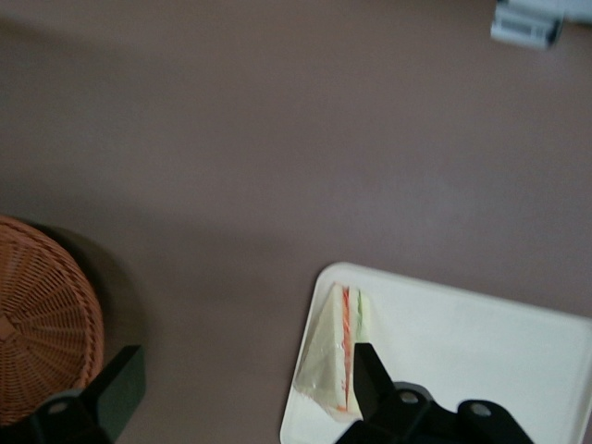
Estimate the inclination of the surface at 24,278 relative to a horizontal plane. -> Approximately 6 deg
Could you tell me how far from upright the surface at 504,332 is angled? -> Approximately 89 deg
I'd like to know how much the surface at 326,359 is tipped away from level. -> Approximately 0 deg
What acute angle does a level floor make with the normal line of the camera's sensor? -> Approximately 87 deg
